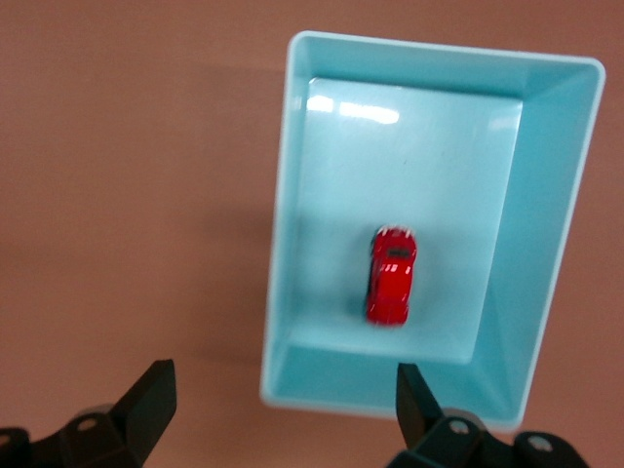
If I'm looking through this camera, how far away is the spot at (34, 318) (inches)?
I'd say 17.7 in.
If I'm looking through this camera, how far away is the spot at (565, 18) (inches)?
I'd say 14.5 in.
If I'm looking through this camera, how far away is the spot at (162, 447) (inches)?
I'd say 18.9 in.
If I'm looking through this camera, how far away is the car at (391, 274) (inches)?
I'd say 14.4 in.
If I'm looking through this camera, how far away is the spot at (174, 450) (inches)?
I'd say 18.9 in.
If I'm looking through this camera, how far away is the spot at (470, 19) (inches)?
I'd say 14.6 in.
